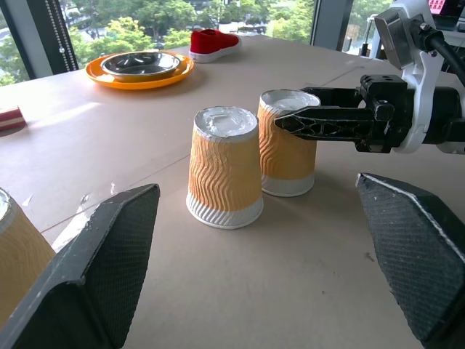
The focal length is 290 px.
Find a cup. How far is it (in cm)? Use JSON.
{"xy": [225, 200], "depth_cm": 25.3}
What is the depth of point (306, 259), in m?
0.235
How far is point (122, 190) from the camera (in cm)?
29.9
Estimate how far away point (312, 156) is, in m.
0.287
